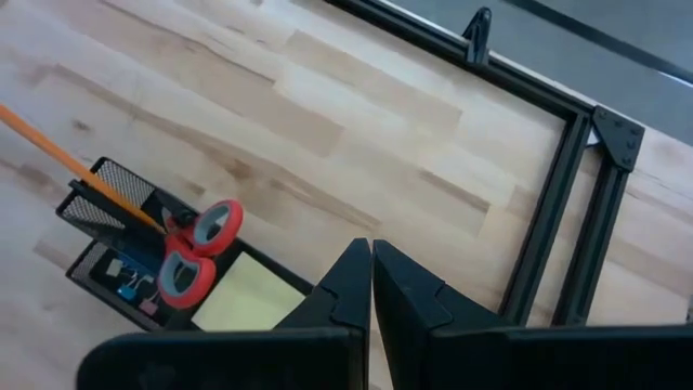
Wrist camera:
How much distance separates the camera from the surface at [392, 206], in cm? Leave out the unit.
38.1

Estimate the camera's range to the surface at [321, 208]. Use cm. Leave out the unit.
37.5

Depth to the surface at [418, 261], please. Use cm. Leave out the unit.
36.8

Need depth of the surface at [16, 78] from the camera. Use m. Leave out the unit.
0.385

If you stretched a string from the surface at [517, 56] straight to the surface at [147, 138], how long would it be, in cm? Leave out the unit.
166.3

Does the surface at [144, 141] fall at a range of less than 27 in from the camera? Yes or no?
yes

